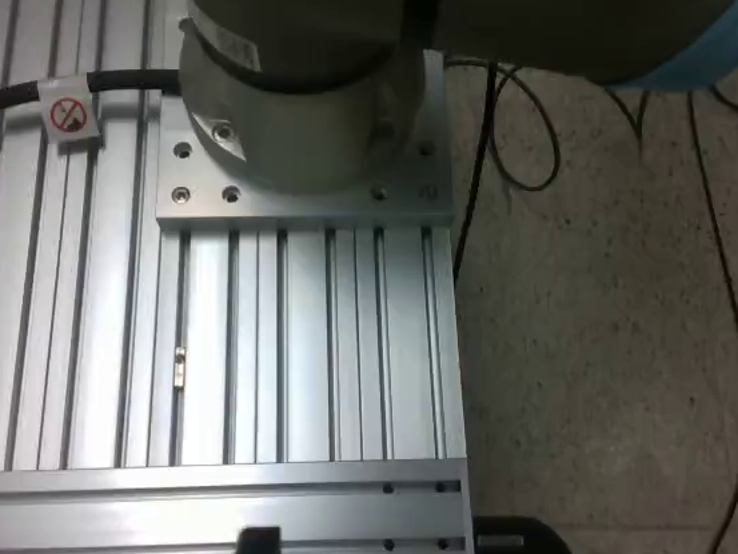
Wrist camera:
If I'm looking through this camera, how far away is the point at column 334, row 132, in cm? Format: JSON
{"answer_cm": 44.3}
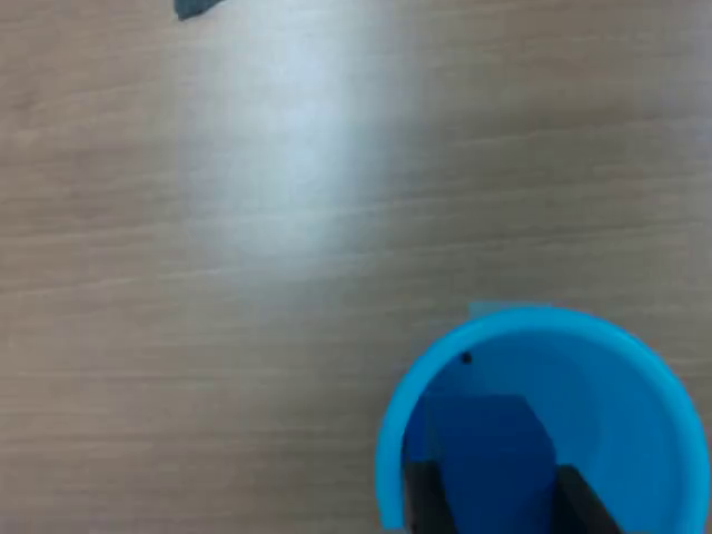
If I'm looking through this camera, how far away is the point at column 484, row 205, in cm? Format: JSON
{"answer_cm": 28.8}
